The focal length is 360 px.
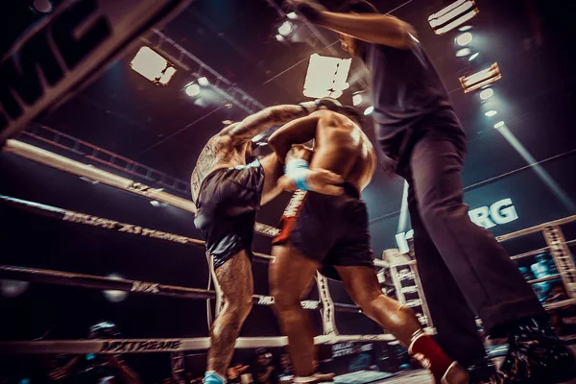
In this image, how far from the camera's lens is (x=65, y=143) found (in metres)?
5.30

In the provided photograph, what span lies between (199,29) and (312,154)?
3.66 metres

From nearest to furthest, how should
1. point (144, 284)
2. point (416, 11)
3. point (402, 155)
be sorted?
point (402, 155)
point (144, 284)
point (416, 11)

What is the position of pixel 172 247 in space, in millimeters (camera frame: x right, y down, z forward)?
(-1627, 776, 5027)

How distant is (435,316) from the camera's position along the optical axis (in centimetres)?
122

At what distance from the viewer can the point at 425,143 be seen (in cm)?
112

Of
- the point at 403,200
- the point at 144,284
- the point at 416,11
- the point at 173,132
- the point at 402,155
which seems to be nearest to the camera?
the point at 402,155

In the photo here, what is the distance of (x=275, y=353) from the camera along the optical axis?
5234 millimetres

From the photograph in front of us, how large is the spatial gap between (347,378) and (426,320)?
1418mm

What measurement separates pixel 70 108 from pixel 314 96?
362cm

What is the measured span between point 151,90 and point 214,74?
102cm

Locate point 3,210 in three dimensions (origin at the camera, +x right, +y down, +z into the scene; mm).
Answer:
(-2735, 180, 3436)

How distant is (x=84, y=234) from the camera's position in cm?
406

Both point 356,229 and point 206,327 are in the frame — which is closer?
point 356,229

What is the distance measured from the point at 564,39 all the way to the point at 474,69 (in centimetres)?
150

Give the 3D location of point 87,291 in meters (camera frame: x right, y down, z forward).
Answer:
(-2.17, 1.08, 3.88)

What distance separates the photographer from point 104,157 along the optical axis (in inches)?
227

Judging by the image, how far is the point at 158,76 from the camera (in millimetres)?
4875

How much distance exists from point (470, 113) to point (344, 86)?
3231 millimetres

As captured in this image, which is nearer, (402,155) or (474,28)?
(402,155)

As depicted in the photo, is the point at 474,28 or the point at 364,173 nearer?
the point at 364,173

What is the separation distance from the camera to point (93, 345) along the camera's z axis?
1.30 m

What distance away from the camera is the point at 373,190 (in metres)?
8.77
